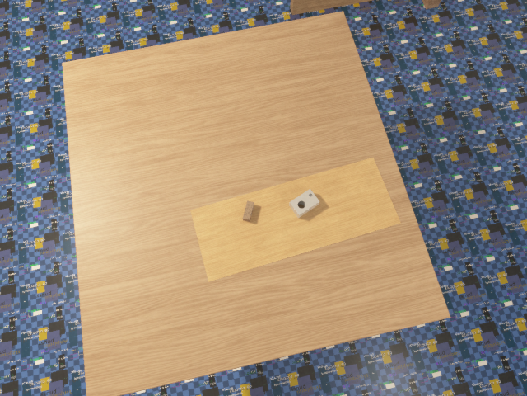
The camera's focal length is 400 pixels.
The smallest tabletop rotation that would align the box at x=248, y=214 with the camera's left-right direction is 77 deg.
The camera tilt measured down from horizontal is 72 deg.
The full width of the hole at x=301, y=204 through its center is 0.8 inches.
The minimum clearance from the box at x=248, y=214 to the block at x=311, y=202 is 3.8 inches.
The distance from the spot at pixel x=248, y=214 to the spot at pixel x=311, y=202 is 7.0 inches.
